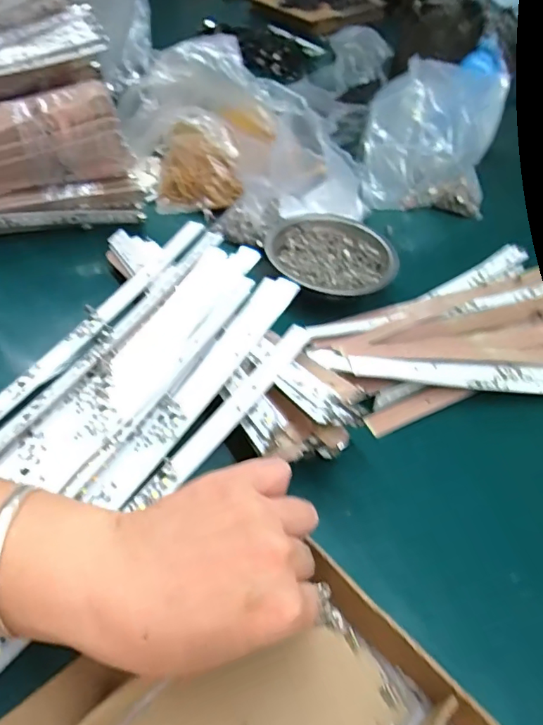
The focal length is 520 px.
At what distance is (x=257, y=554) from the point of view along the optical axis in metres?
0.225

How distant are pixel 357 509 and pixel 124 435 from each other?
16.8cm

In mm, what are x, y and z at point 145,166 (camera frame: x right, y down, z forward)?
(-160, -248, 661)

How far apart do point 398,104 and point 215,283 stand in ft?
1.292

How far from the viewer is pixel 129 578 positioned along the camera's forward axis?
0.218 meters

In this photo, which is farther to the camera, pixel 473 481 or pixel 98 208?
pixel 98 208

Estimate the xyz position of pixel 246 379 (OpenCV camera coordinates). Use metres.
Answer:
(-0.017, 0.012, 0.366)

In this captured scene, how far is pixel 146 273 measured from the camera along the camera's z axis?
46.1cm

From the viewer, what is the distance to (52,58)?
45.2 centimetres

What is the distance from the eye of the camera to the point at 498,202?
66.1 centimetres

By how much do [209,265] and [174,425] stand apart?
0.152 meters

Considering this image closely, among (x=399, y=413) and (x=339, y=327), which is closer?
(x=399, y=413)

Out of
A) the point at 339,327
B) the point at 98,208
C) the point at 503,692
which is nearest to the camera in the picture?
the point at 503,692

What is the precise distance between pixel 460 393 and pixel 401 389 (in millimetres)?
50

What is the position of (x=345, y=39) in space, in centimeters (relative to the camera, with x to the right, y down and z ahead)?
(12.0, -52.4, 84.6)

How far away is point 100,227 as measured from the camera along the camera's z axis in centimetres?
54.9

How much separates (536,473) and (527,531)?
4.9cm

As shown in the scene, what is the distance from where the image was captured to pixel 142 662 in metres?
0.212

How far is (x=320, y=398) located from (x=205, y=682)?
0.565 ft

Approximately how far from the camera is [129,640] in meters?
0.212

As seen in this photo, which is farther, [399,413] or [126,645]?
[399,413]

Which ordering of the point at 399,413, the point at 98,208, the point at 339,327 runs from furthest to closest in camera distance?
the point at 98,208 → the point at 339,327 → the point at 399,413

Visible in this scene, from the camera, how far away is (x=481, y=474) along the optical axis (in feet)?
1.298
